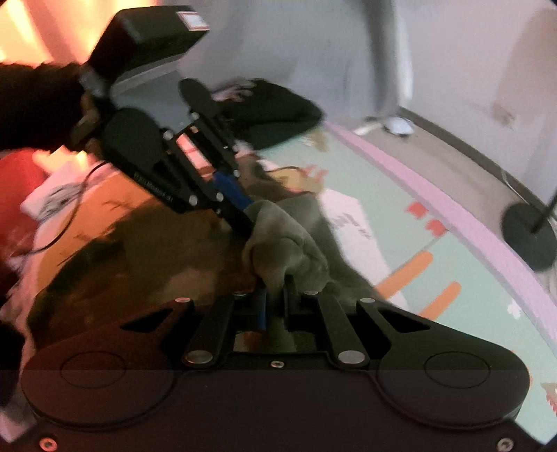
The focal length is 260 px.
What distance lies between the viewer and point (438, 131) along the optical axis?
3.522 ft

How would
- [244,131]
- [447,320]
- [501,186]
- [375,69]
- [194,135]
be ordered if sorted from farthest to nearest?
[375,69]
[501,186]
[244,131]
[447,320]
[194,135]

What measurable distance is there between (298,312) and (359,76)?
1.245m

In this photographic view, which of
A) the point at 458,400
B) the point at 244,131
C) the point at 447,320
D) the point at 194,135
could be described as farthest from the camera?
the point at 244,131

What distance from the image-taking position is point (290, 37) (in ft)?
2.537

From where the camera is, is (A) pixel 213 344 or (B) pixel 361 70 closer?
(A) pixel 213 344

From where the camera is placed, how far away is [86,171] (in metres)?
0.629

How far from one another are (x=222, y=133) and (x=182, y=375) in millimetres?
212

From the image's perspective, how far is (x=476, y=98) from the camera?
783 mm

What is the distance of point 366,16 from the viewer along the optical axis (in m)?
0.805

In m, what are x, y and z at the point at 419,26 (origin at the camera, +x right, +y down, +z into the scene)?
(0.637, -0.930, 0.794)

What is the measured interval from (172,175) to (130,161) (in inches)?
1.30

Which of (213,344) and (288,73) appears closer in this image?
(213,344)

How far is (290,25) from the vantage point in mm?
738

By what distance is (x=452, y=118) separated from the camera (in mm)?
968

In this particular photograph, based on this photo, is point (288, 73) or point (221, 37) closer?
point (221, 37)

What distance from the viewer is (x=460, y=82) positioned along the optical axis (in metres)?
0.811

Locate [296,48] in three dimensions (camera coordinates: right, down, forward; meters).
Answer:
(0.060, -0.691, 0.823)

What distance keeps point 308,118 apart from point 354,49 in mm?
728

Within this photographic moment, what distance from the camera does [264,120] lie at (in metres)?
0.506

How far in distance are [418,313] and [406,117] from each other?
1.258m

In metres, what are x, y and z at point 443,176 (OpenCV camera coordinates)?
(0.690, -0.220, 0.932)

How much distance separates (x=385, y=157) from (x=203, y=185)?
40.1cm
